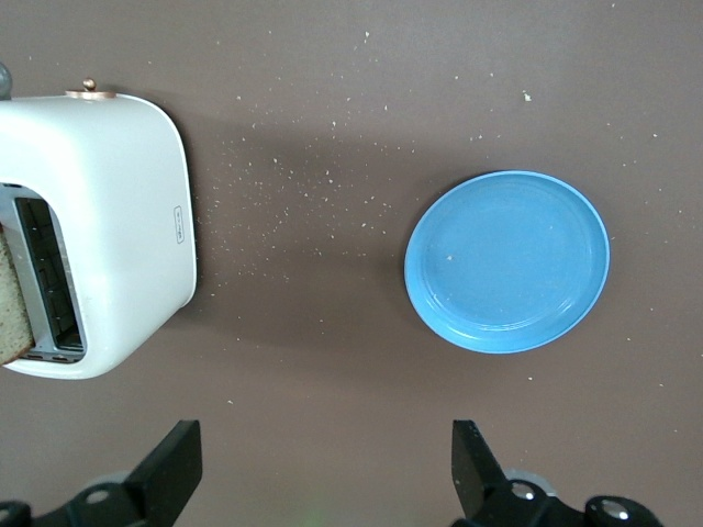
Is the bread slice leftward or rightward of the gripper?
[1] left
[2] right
[1] left
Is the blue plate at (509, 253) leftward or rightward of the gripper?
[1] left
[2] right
[2] right
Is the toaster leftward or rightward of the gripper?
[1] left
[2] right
[1] left
